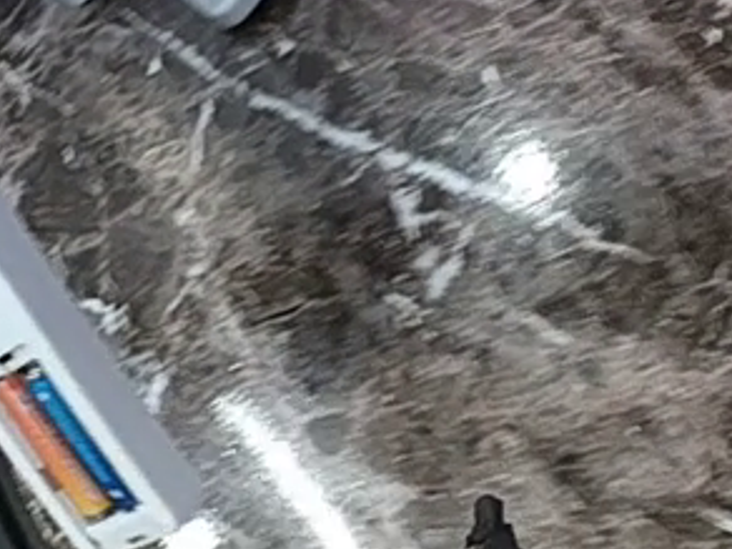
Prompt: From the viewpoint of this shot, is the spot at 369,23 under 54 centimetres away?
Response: Yes

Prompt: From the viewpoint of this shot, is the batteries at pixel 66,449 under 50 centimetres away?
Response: Yes

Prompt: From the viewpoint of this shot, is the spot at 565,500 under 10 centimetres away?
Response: No

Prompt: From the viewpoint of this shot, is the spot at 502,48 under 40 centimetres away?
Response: Yes

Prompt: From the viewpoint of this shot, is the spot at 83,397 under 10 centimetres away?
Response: No

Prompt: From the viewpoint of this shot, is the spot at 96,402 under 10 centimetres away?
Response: No

